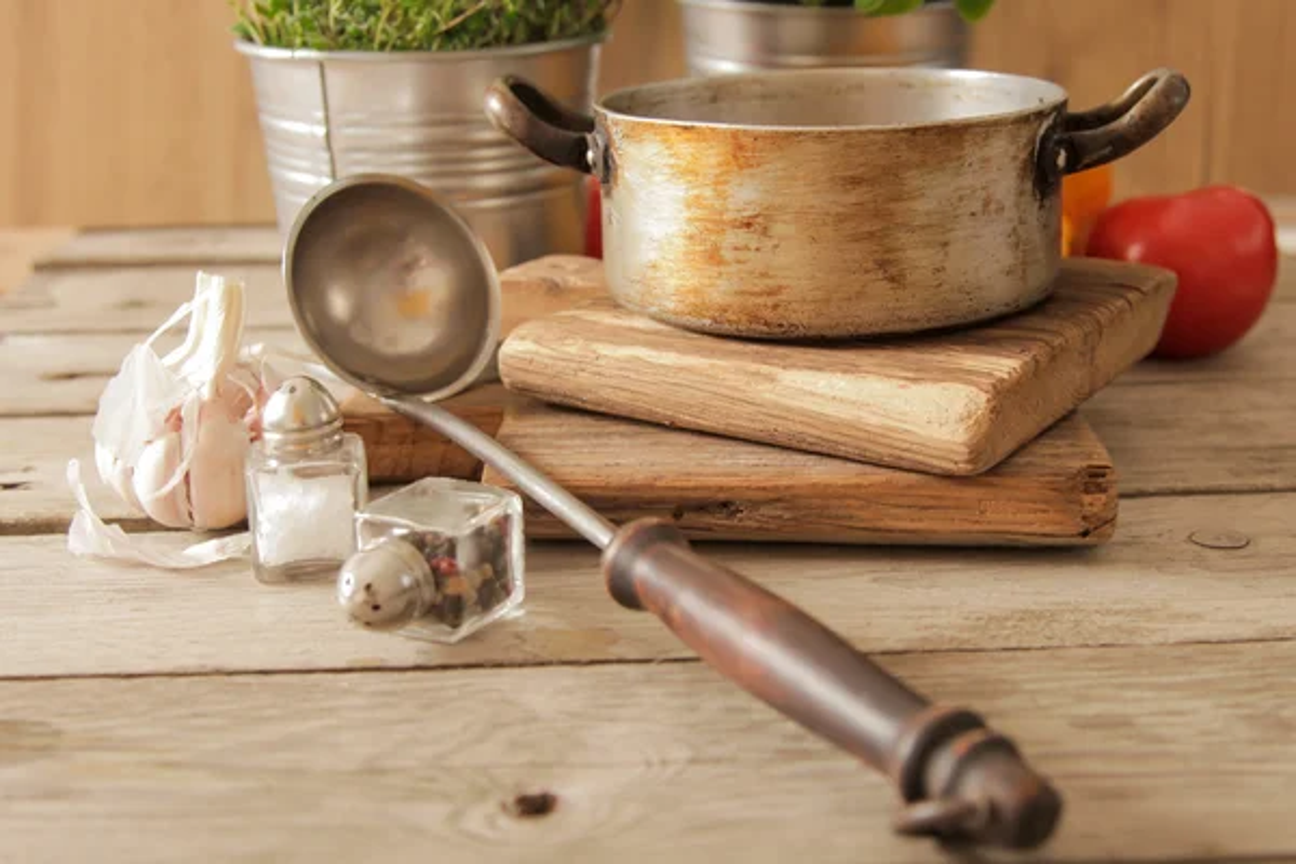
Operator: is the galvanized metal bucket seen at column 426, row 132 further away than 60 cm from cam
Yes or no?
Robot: yes
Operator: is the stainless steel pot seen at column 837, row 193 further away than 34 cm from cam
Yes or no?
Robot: yes
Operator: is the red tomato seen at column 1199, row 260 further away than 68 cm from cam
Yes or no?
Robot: yes
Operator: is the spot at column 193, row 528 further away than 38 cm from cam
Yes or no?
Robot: yes
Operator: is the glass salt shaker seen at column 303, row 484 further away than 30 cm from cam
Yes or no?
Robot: yes
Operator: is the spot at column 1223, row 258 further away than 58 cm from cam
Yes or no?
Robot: yes
